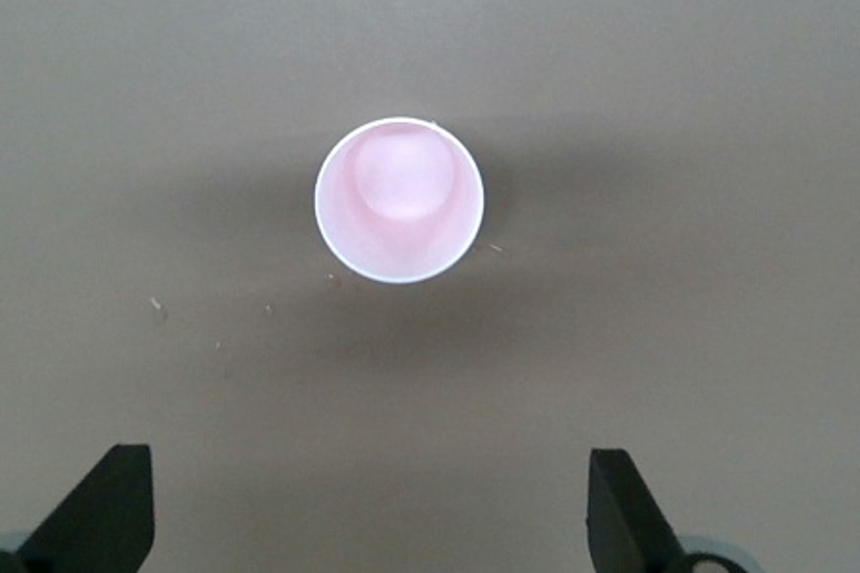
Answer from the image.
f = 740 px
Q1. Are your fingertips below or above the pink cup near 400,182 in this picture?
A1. below

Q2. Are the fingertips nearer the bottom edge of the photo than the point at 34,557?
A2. no

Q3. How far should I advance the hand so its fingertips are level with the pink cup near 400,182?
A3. approx. 0.253 m

